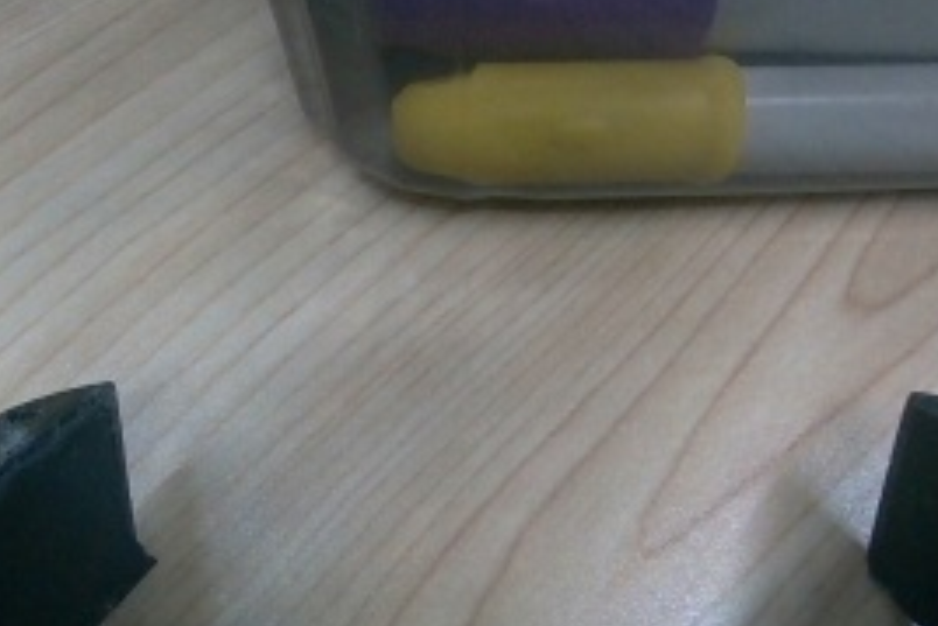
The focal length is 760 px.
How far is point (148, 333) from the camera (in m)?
0.110
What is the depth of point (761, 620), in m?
0.094
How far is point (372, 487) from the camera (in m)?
0.101
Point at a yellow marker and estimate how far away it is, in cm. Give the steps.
Pixel: (519, 124)
Endpoints: (393, 120), (743, 120)
Span in the image = 743 - 393 = 350 px
Physical span ≈ 4.8 cm
Distance from the camera = focal length * physical span / span in the image = 760 * 4.8 / 350 = 10.4 cm
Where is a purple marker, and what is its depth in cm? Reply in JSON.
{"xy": [453, 15], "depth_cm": 9.2}
